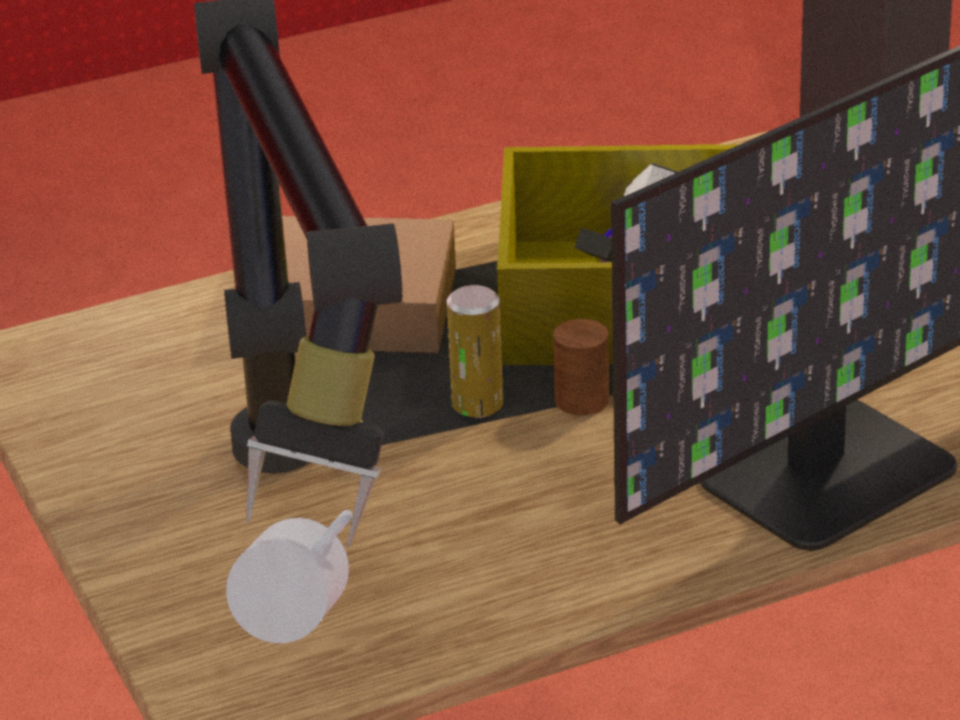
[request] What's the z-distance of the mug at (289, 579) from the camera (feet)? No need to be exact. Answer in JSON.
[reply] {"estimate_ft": 8}
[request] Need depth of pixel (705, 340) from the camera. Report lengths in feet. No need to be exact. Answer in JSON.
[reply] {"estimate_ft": 9}
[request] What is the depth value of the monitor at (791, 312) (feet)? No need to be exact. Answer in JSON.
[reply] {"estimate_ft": 9}
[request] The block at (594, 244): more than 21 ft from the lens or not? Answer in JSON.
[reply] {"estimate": false}
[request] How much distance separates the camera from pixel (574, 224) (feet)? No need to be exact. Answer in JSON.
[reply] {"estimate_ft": 10}
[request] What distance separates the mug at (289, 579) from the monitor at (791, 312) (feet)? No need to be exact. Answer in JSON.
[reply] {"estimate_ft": 2}
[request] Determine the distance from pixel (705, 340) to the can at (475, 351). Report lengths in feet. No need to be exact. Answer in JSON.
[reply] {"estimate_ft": 1}
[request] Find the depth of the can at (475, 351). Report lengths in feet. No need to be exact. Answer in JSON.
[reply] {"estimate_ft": 9}
